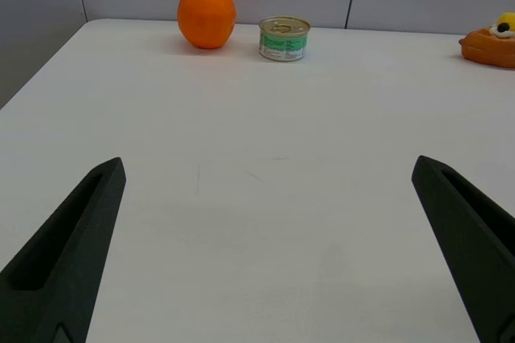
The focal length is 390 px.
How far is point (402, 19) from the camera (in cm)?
58.3
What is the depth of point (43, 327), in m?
0.07
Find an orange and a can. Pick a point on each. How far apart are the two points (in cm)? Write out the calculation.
Orange: pixel (206, 12), depth: about 46.6 cm
Can: pixel (285, 30), depth: about 47.8 cm
Gap across the image: about 9.9 cm
Depth gap = 47.8 - 46.6 = 1.2 cm
Straight-line distance = sqrt(gap across the image^2 + depth gap^2) = sqrt(9.9^2 + 1.2^2) = 10.0 cm
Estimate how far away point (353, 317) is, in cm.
21.8
